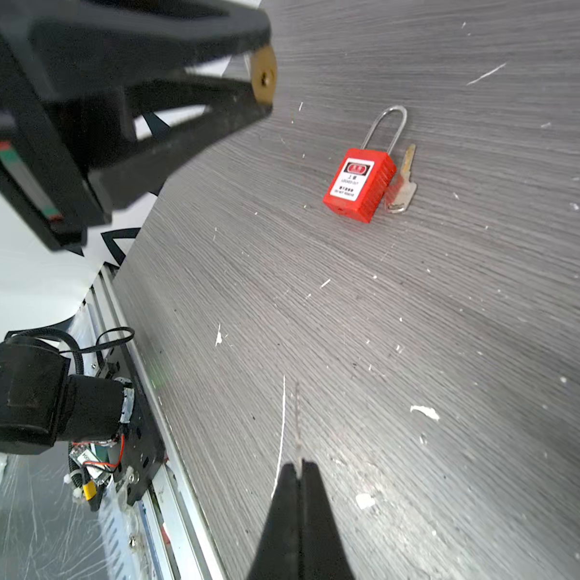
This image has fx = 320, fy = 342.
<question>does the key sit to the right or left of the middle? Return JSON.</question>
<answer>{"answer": "right"}</answer>
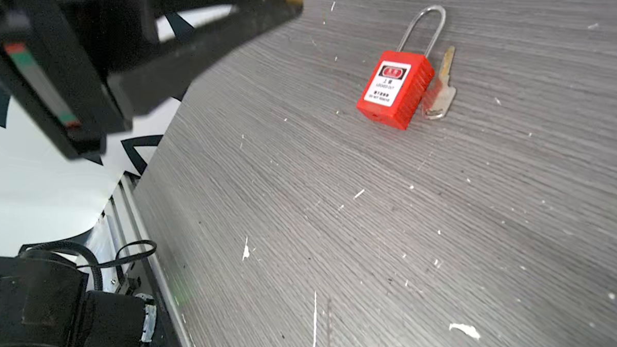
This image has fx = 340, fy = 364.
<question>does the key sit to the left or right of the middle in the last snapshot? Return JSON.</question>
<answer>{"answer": "right"}</answer>
